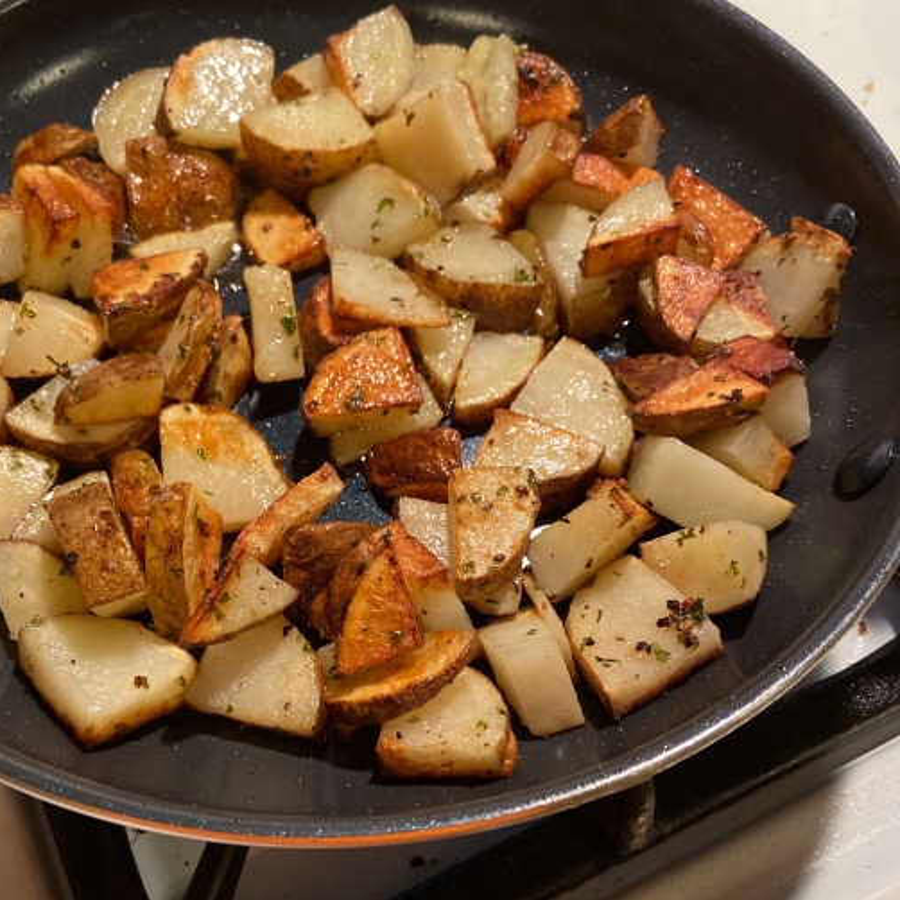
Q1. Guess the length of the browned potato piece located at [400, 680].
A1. approx. 40 mm

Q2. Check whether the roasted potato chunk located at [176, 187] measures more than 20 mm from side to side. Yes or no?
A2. yes

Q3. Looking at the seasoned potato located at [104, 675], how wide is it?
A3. approx. 42 mm

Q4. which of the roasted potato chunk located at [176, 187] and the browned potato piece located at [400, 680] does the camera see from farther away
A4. the roasted potato chunk

